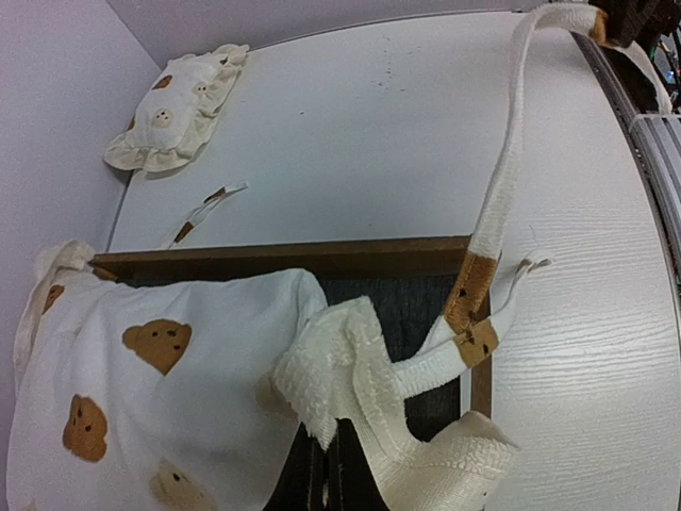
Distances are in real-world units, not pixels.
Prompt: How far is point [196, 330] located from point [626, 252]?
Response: 377 mm

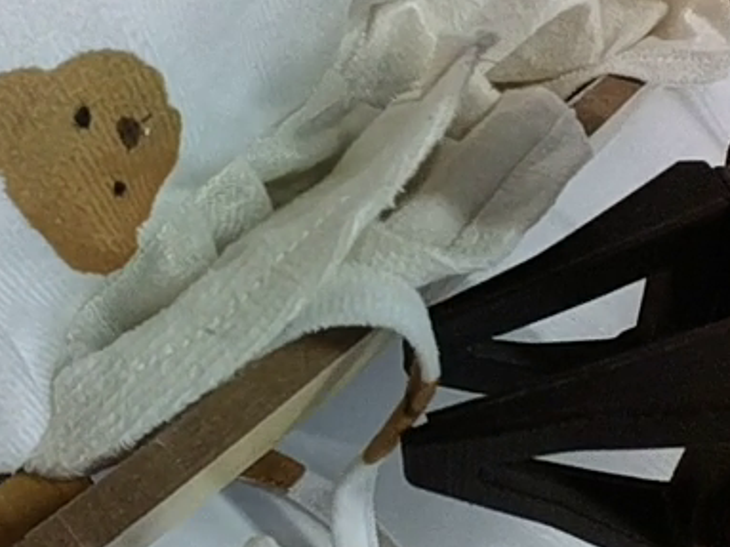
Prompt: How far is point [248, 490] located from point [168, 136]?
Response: 124 mm

